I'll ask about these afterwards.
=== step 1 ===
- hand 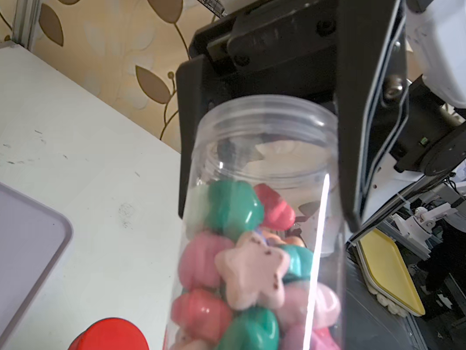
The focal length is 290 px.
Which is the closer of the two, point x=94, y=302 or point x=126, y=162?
Point x=94, y=302
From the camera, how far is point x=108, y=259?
16.7 inches
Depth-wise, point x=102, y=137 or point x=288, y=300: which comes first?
Point x=288, y=300
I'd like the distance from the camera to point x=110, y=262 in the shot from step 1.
16.7 inches
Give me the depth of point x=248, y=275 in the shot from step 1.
3.9 inches
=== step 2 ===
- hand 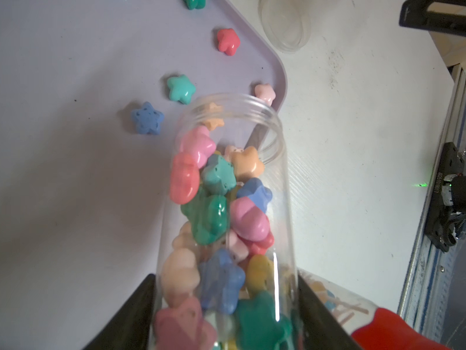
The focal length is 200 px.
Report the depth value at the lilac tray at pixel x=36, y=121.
5.0 inches
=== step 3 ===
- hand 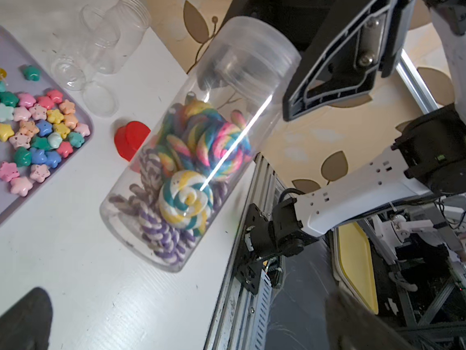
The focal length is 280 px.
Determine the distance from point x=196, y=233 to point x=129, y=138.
13.2 inches
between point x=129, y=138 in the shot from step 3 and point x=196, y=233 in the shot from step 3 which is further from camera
Point x=129, y=138 in the shot from step 3
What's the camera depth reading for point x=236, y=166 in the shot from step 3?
6.1 inches
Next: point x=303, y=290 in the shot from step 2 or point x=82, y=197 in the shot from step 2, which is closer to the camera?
Point x=303, y=290 in the shot from step 2
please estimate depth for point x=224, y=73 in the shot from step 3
5.8 inches
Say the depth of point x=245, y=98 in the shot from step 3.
5.8 inches
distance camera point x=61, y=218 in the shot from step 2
5.1 inches
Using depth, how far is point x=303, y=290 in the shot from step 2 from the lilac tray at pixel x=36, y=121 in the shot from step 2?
7.3 inches
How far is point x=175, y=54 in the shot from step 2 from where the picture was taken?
6.7 inches
